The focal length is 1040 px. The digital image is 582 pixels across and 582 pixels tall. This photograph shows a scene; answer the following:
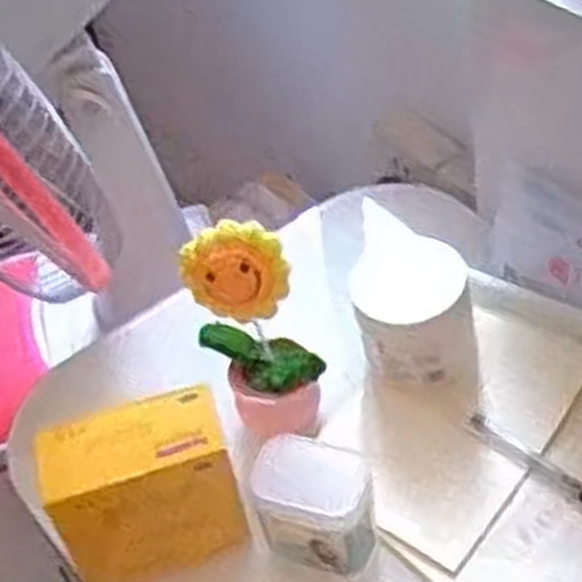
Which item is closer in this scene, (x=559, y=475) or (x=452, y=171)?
(x=559, y=475)

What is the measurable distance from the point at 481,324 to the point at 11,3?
1.322 ft

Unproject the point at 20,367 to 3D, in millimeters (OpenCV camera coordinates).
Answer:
(-240, 68, 958)

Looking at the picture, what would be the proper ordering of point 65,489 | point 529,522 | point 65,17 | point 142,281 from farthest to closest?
point 142,281
point 65,17
point 529,522
point 65,489

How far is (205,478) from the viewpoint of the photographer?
59.2 cm

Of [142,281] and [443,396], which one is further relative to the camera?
[142,281]

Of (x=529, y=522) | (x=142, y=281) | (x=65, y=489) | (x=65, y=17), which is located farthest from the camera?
(x=142, y=281)

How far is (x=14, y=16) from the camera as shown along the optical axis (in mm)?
757

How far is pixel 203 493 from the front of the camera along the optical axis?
0.60 m

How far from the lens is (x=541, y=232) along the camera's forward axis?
0.73 metres

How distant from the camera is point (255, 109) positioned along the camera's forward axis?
4.106ft

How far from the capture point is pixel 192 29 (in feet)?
3.85

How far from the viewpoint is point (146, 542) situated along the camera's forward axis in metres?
0.61

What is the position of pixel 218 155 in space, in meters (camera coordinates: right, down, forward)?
(-0.086, -0.162, 1.253)

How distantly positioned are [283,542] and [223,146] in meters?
0.72

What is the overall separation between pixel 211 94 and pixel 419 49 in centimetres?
40.9

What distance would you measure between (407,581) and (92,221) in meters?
0.35

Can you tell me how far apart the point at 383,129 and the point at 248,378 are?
0.34 meters

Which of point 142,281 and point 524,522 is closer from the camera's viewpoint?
point 524,522

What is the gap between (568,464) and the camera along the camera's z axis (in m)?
0.64

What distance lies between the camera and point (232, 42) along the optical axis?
3.944ft

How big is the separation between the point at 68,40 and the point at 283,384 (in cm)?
32.2

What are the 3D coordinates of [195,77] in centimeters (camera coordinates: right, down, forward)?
(-10.7, -24.3, 118.8)
